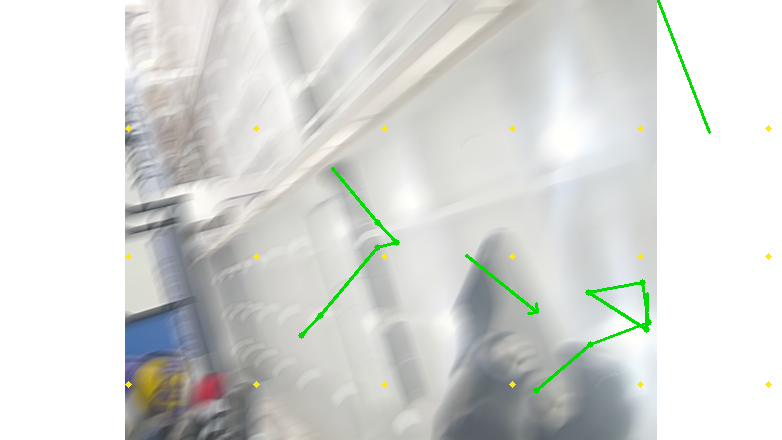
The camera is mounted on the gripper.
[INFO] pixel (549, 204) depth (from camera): 3.9 metres
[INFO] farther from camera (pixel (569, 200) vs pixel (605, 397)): Pixel (569, 200)
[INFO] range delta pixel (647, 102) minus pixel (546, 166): -0.7 metres
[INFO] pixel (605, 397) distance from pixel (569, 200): 3.4 metres
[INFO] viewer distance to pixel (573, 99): 3.6 metres
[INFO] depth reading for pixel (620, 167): 3.5 metres
